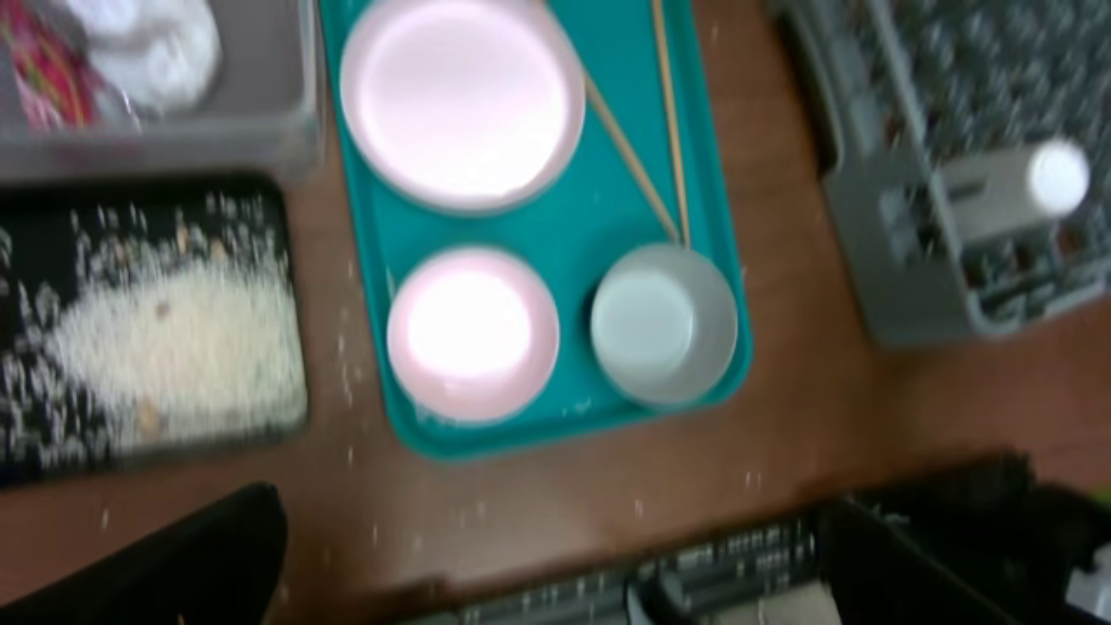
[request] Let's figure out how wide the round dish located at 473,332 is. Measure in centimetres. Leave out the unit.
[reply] 12.1
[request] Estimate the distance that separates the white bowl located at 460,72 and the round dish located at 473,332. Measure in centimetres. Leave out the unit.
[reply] 20.7
